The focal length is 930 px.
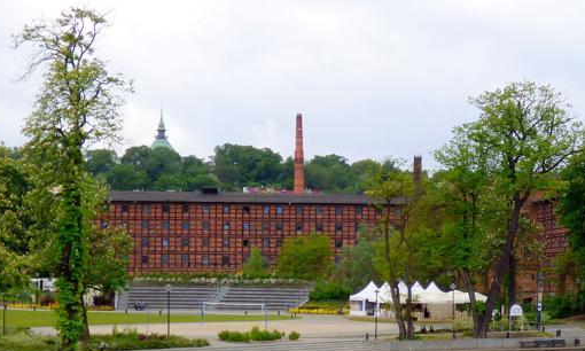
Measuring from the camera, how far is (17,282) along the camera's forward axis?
4350 cm

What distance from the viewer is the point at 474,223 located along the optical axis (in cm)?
5357

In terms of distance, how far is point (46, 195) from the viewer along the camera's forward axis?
40128mm

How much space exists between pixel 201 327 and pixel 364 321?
14918mm

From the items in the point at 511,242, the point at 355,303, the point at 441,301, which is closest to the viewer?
the point at 511,242

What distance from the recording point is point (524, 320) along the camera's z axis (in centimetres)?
6539

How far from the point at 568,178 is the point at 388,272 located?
64.3 feet

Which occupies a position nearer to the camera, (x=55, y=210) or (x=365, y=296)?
(x=55, y=210)

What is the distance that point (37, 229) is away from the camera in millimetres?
46341

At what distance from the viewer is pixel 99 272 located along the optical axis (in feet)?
161

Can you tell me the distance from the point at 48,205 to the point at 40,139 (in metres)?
2.78

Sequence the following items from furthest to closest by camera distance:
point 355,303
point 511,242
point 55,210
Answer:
point 355,303 > point 511,242 > point 55,210

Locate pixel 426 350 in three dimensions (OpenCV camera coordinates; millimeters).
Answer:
(6947, 9136, 47879)

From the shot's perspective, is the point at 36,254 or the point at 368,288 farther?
the point at 368,288

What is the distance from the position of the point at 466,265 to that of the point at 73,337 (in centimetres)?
2358

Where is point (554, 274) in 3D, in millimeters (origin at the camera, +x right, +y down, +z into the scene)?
(20600, 7773, 71372)

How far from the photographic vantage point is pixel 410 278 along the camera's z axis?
176 ft

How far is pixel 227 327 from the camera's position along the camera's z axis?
57869mm

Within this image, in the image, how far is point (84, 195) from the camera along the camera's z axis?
3885cm

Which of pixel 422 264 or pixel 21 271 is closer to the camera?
pixel 21 271

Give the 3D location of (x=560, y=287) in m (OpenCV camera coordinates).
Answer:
(21.85, 9.10, 73.96)

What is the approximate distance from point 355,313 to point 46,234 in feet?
118

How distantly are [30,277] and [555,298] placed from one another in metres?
42.8
